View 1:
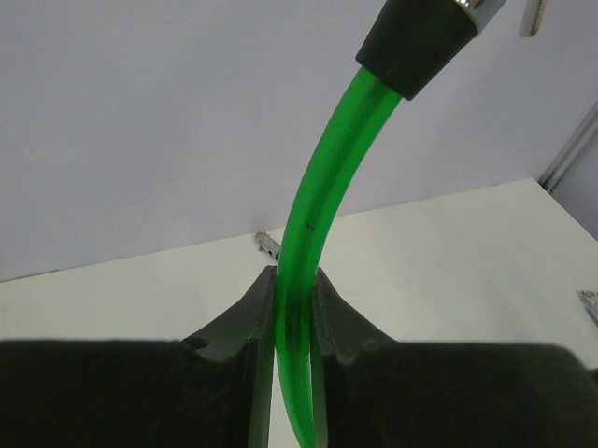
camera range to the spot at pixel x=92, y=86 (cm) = 41
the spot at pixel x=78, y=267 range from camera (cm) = 63
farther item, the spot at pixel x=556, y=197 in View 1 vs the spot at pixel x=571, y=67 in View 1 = spot at pixel x=556, y=197 in View 1
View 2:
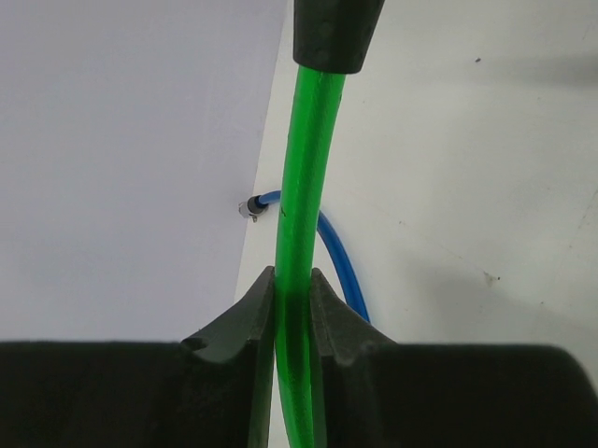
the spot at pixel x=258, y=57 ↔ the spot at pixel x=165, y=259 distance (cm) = 33
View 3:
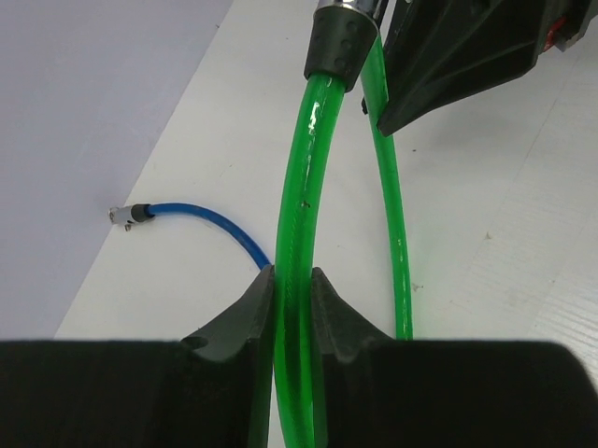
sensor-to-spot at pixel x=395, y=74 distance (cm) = 18
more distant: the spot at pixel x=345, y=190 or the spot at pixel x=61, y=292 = spot at pixel x=61, y=292
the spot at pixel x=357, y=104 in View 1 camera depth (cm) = 8
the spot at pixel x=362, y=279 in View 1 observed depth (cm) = 64
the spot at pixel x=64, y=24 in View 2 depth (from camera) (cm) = 42
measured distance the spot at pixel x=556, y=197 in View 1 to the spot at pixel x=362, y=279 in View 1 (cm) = 55
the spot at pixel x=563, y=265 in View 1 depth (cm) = 67
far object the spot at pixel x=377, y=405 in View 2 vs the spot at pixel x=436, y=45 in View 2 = spot at pixel x=436, y=45 in View 2
